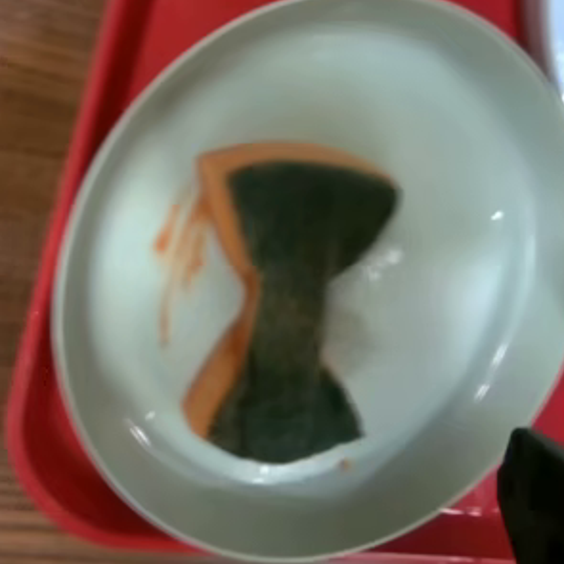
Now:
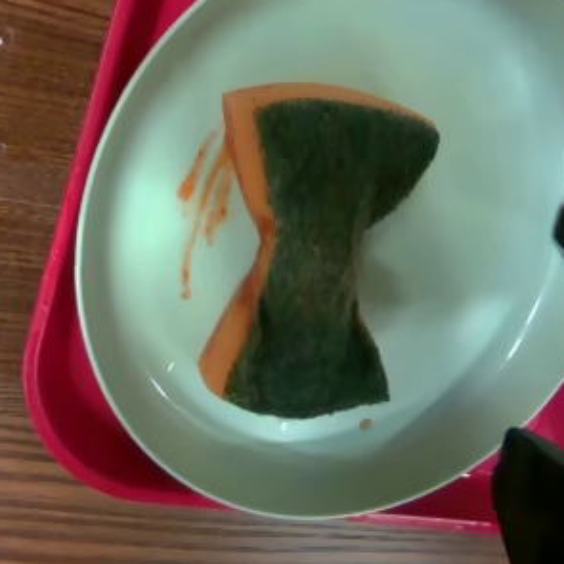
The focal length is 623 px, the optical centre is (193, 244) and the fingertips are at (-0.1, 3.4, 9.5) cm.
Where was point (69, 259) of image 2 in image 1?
[49, 312]
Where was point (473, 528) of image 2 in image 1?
out of view
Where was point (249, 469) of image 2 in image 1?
[231, 512]
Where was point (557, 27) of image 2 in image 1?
[511, 90]
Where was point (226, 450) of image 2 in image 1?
[208, 494]
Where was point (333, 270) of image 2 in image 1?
[307, 321]
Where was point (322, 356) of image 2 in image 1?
[298, 402]
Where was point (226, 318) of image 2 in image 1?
[210, 365]
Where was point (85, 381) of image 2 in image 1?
[66, 429]
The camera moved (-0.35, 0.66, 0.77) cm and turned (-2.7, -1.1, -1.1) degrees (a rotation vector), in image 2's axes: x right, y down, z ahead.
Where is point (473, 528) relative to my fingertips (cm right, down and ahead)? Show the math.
In image 1: out of view, so can't triangulate
Depth: about 24.1 cm
Right of the camera: about 11.0 cm
Down from the camera: about 11.1 cm
Offset = (right, down, depth) - fingertips = (11.0, 11.1, 24.1) - (-0.1, 3.4, 9.5) = (11.1, 7.7, 14.6) cm
Between the fingers? no
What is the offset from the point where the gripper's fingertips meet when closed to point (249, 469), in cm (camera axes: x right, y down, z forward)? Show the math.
In image 1: (231, 512)
Lens distortion: small
Without the rotation = (231, 512) rotated by (2.7, 1.1, 1.1) degrees = (237, 479)
Shift in x = 237 - 249 = -12 px
Pixels from centre = 237 - 193 = 44 px
Depth = (focal length * move right - pixels from centre * move ahead) / shift = (623 * (-0.35) - 44 * 0.77) / (-12) = (-218.05 - 33.88) / (-12) = -251.93 / (-12) = 21.0 cm
Right of the camera = (x - centre x) * depth / focal length = (249 - 193) * 21.0 / 623 = 1.9 cm
Down from the camera = (y - centre y) * depth / focal length = (469 - 244) * 21.0 / 623 = 7.6 cm
Offset = (right, down, depth) - fingertips = (1.9, 7.6, 21.0) - (-0.1, 3.4, 9.5) = (2.0, 4.2, 11.5) cm
Between the fingers? no
